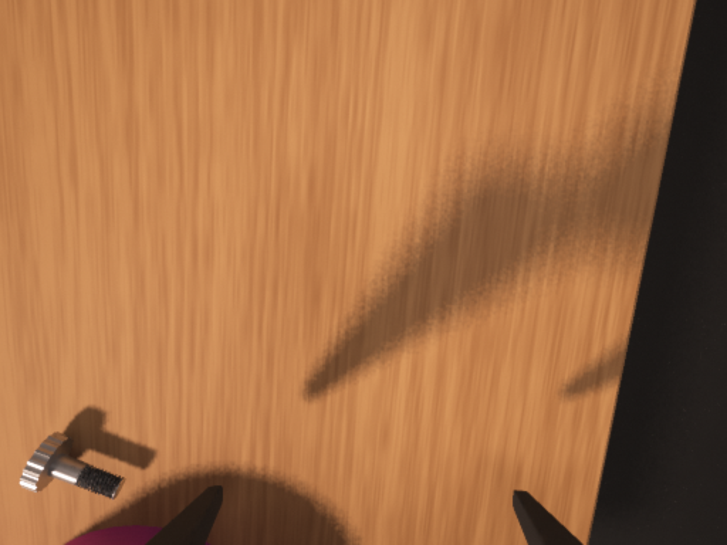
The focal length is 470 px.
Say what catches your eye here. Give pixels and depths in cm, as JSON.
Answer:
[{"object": "bolt", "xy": [67, 469], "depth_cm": 16.3}]

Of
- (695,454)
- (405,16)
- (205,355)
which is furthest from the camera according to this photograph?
(695,454)

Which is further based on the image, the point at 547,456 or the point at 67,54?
the point at 547,456

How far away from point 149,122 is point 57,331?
8.0 cm

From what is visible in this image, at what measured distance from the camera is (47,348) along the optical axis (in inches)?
6.57

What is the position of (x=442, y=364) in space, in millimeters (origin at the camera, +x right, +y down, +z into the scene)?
(28, 33, 169)

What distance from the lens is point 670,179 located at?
82.3 cm

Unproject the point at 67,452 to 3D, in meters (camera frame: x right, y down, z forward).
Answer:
(-0.108, 0.065, 0.172)

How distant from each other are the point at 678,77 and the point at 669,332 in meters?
0.89

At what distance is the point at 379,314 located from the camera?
165 millimetres

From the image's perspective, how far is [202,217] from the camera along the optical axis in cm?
15.8

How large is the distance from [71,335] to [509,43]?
0.578 ft

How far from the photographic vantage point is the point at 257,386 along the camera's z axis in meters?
0.17

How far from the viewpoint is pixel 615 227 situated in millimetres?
159

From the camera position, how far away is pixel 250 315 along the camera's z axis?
165mm

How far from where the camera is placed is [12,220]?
0.518 feet

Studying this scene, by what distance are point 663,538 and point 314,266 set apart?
116.3 centimetres

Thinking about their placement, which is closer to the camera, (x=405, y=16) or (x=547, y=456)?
(x=405, y=16)
